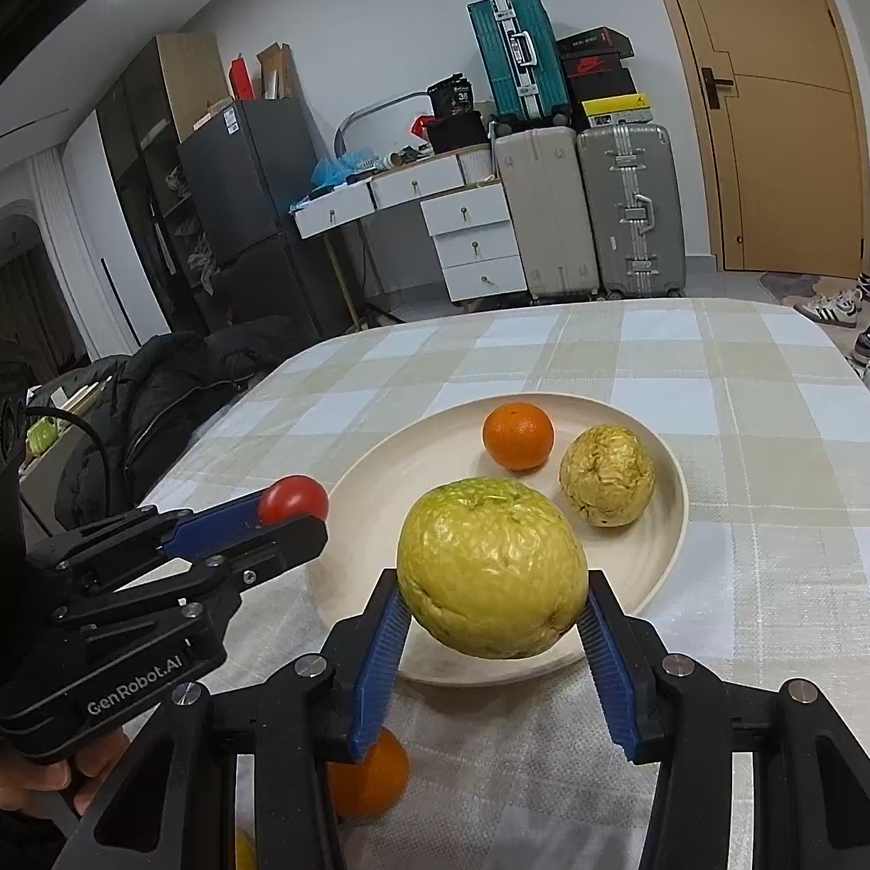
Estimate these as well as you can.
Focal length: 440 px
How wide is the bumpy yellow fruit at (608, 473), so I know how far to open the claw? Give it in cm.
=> about 4.3 centimeters
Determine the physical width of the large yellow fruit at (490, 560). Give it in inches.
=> about 1.8 inches
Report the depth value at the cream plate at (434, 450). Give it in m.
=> about 0.293 meters
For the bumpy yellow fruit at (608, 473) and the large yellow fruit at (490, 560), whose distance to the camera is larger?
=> the bumpy yellow fruit
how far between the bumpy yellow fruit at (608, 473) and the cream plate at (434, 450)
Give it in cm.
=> about 13.7 centimeters
